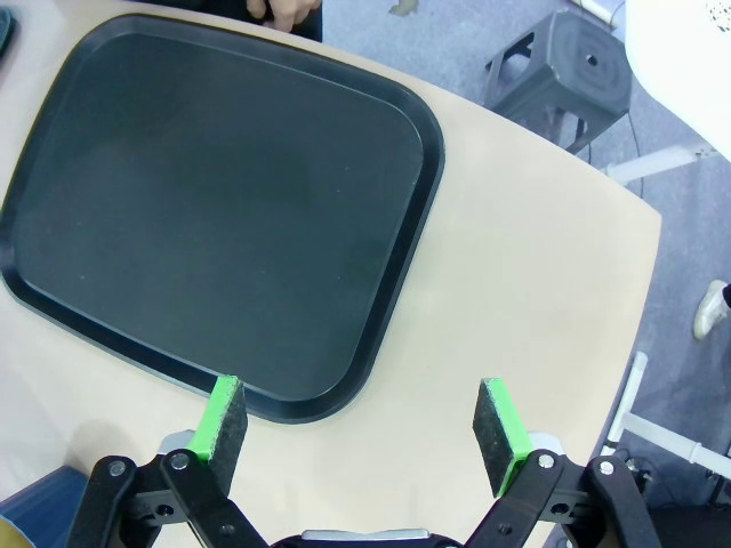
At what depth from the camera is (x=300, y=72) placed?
0.977 ft

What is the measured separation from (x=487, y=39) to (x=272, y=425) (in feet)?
4.693

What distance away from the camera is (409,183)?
30.9 cm

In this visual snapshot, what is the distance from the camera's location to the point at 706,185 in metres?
1.347

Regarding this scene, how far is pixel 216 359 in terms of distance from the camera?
29.5 cm

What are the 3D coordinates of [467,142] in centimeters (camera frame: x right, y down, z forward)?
(8.3, -11.6, 32.0)

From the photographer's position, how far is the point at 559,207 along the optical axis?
1.085ft

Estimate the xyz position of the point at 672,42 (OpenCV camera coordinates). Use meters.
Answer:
(0.383, -0.301, 0.349)

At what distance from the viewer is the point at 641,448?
1326mm

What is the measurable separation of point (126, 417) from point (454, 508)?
29.2cm

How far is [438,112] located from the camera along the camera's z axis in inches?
12.43

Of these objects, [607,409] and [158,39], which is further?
[607,409]

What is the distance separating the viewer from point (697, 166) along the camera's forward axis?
133.8 centimetres

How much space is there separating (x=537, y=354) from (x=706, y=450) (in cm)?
113.1

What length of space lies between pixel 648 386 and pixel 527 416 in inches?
56.44

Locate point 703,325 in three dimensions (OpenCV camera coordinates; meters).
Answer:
(1.416, 0.181, 1.320)

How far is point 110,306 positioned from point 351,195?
210 mm

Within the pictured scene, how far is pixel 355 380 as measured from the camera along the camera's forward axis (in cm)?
29.8

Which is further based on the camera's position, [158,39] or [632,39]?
[632,39]

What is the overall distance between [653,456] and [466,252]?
169.7cm
